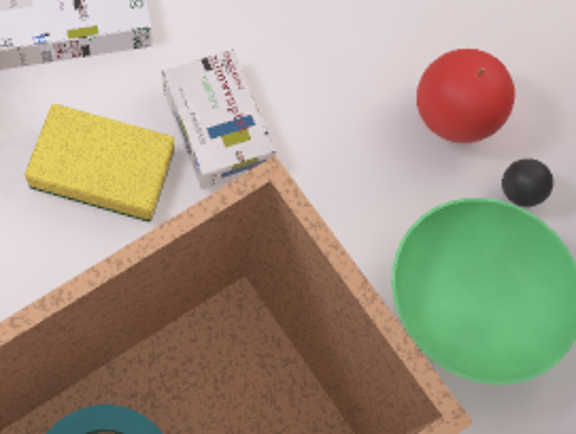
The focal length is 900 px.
sensor-to-box seen at column 217, row 118 distance	78.9 centimeters
sensor-to-spot at pixel column 198, row 149 distance	77.7 centimeters
sensor-to-spot at pixel column 171, row 381 distance	73.8 centimeters
sensor-to-spot at pixel column 315, row 369 distance	73.9 centimeters
sensor-to-spot at pixel column 124, row 386 distance	73.2 centimeters
sensor-to-spot at pixel column 241, row 9 distance	86.9 centimeters
